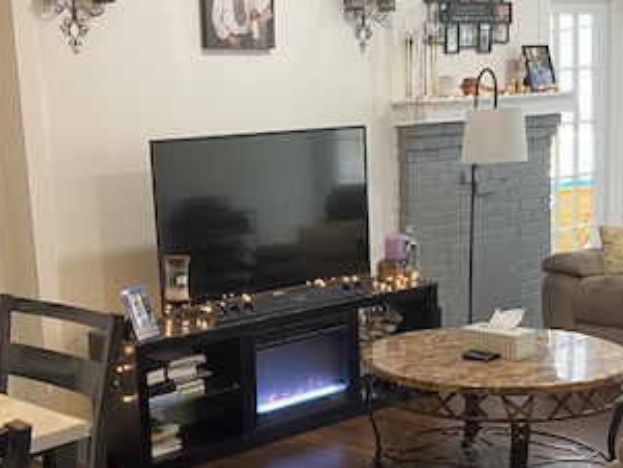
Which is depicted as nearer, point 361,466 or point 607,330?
point 361,466

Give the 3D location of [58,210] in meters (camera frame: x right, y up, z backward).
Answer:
(-1.03, 0.10, -3.95)

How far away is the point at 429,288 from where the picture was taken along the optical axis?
4880 mm

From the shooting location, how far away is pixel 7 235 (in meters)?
3.94

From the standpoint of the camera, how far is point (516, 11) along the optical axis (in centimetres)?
610

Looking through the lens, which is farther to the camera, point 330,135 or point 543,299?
point 543,299

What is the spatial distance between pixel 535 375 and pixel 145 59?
2.11 meters

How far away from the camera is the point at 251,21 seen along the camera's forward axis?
4.65 metres

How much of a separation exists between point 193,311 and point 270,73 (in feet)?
4.35

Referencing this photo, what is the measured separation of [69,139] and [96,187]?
0.23 m

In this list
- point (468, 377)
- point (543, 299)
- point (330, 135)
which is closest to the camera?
point (468, 377)

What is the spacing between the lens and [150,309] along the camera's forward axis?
397cm

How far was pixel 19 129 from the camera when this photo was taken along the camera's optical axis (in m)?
3.82

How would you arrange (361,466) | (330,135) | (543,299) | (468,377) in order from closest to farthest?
(468,377) → (361,466) → (330,135) → (543,299)

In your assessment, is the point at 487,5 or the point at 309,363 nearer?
the point at 309,363

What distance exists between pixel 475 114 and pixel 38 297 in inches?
84.1

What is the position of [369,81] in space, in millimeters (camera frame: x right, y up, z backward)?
(285, 775, -5246)

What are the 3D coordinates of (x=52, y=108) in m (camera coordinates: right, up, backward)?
(-1.04, 0.51, -3.92)

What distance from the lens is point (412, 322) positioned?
4.91 m

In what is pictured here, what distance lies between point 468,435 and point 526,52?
2.92m

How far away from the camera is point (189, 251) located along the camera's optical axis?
13.6 ft

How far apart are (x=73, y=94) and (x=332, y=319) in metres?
1.51

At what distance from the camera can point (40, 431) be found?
1483 mm
